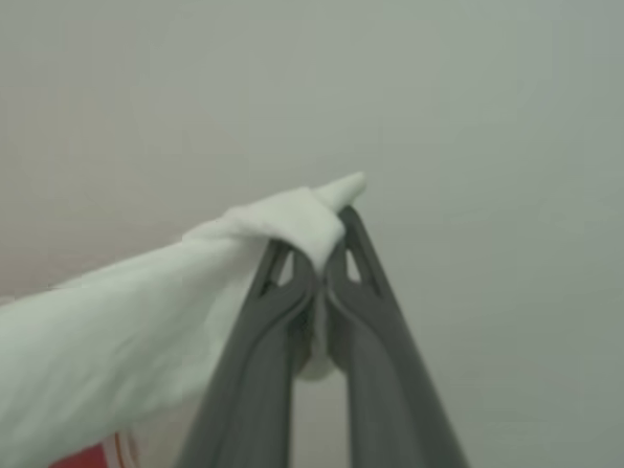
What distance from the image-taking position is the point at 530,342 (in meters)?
0.338

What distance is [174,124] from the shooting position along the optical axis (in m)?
0.278

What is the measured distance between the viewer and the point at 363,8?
253 mm

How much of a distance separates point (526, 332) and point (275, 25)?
24.7cm

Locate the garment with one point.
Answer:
(65, 364)

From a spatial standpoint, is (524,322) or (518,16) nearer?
(518,16)

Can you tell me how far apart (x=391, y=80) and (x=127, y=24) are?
142mm

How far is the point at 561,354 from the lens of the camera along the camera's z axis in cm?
34.2

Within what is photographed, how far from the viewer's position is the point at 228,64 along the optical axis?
0.265m

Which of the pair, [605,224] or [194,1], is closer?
[194,1]

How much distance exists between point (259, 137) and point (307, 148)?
28 millimetres

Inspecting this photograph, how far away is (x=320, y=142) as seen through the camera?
0.928 ft

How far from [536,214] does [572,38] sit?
101mm

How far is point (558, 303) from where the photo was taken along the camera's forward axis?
326 mm

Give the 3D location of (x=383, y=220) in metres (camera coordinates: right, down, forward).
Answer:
(0.042, -0.009, 0.303)

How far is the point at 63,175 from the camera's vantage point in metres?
0.291

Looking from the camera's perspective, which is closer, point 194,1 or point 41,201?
point 194,1

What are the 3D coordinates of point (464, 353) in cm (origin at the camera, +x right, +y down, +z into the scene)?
(10.0, 7.8, 34.2)
